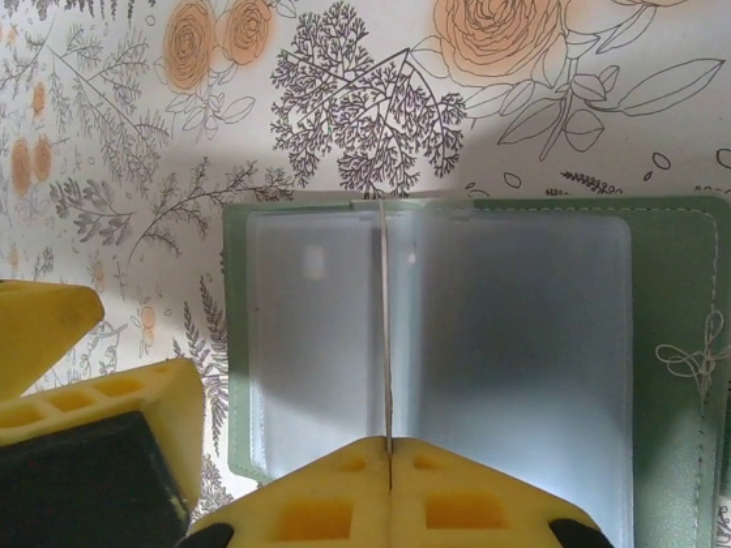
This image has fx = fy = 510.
am i right that point (453,458) is further from camera than point (606,58) -> no
What's the depth to point (512,247)? In meters, please. Roughly is fine. Leave out the unit. -> 0.12
What's farther from the viewpoint: point (308,433) or point (568,355)? -> point (308,433)
What distance is point (668,308) from the camera at? In meters, please. Roughly is fine. Leave out the unit. -> 0.11
